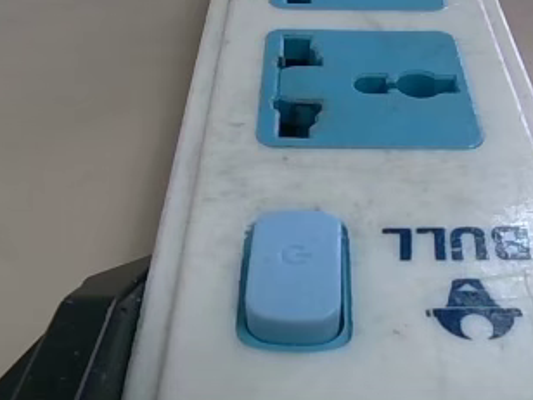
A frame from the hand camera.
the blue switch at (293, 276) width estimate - 1.3 cm
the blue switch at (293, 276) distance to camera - 7.8 cm
